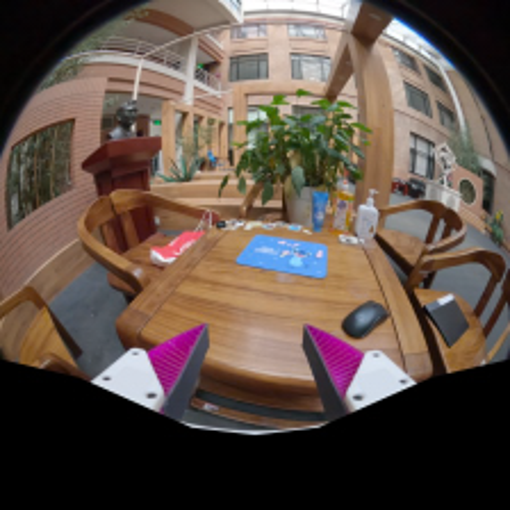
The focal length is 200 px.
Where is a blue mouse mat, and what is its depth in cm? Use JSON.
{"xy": [285, 258], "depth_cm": 59.1}
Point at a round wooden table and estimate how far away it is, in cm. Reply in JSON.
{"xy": [240, 308], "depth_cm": 41.0}
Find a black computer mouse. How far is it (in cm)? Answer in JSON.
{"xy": [365, 319], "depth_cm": 33.3}
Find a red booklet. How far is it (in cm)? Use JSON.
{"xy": [174, 247], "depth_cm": 94.7}
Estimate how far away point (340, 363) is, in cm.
9.6
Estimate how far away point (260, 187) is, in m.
1.361
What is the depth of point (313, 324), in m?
0.369
